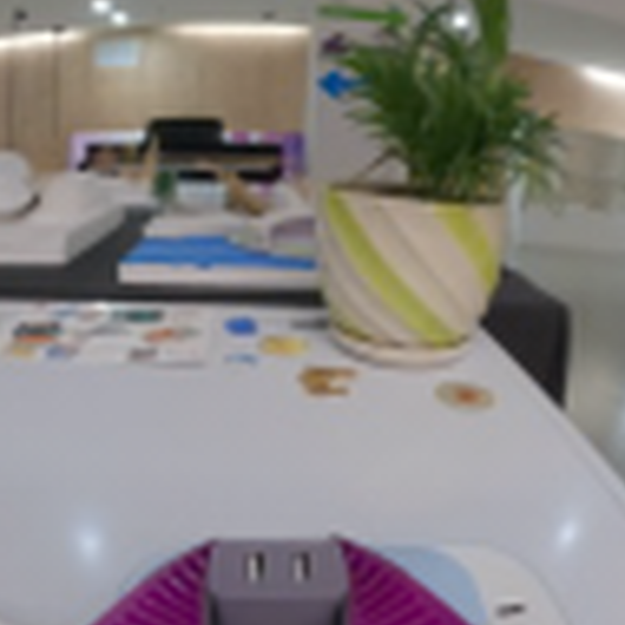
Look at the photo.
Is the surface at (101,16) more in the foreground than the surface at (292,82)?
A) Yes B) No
A
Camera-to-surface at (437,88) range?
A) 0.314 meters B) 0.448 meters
B
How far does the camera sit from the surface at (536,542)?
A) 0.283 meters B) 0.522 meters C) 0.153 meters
A
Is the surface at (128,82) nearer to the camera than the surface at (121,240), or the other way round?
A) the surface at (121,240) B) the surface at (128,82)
A
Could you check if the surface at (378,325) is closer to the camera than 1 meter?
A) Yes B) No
A
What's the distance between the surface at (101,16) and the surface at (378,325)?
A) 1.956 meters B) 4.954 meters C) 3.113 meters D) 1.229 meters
B
